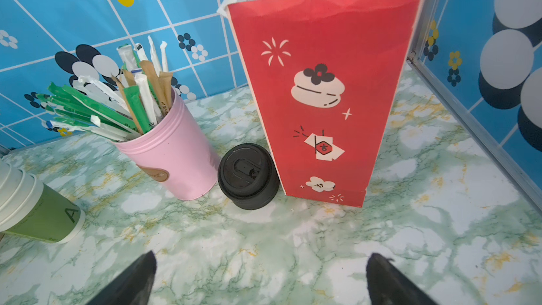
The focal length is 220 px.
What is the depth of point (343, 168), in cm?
24.1
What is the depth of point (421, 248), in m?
0.26
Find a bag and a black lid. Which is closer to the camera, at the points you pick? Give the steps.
Bag: pixel (321, 11), depth ~ 13.0 cm
Black lid: pixel (247, 171), depth ~ 32.2 cm
Depths: 13.0 < 32.2
Closer: bag
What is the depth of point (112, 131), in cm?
25.5
